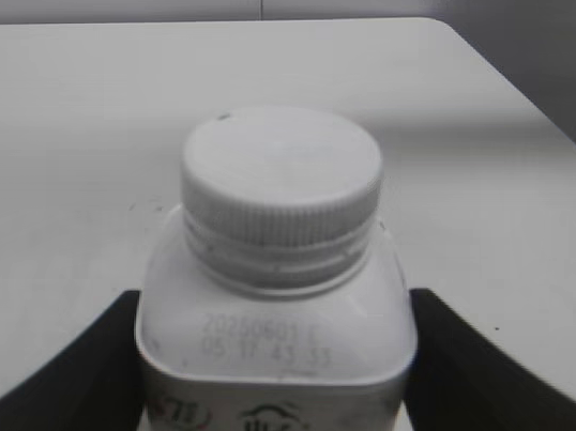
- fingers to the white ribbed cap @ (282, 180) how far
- The white ribbed cap @ (282, 180) is 0.044 m away.
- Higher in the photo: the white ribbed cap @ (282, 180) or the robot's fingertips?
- In the photo, the white ribbed cap @ (282, 180) appears higher than the robot's fingertips.
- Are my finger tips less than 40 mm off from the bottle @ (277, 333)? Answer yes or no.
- yes
